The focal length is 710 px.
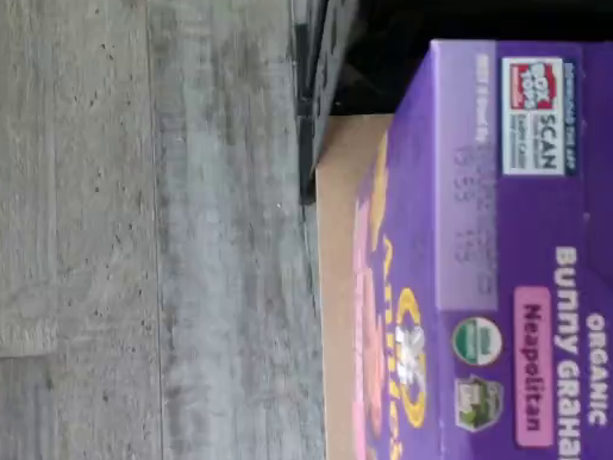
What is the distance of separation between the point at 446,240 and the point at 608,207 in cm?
3.4

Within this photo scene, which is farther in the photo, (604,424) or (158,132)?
(158,132)

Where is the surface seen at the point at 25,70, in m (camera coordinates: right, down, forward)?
(-0.165, -0.093, 0.428)

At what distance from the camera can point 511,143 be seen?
0.151 meters

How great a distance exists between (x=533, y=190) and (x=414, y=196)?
1.19 inches

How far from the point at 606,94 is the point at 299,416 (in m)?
0.298

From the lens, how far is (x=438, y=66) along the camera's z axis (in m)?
0.154

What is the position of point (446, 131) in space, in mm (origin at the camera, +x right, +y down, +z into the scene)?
(30, -21, 153)

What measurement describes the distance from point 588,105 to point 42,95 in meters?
0.351

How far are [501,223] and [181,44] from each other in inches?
12.93

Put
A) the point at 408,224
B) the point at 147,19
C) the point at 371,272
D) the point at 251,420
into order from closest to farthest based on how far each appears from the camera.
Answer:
the point at 408,224, the point at 371,272, the point at 251,420, the point at 147,19

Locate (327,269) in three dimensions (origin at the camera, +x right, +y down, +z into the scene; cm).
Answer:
(1.1, 2.0, 35.1)

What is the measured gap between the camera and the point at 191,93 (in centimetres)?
43.3

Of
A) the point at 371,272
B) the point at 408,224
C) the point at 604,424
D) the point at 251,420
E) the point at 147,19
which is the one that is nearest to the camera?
the point at 604,424

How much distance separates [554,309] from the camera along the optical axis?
5.77 inches

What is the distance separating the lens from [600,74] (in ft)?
0.506

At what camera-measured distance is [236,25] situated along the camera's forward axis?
0.441m

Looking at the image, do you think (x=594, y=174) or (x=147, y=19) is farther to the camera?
(x=147, y=19)

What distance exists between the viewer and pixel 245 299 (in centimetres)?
41.7

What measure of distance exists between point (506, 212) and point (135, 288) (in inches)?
11.89

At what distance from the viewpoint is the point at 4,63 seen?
42.7cm

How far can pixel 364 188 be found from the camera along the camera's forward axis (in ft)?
0.949

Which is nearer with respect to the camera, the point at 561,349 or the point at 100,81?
the point at 561,349
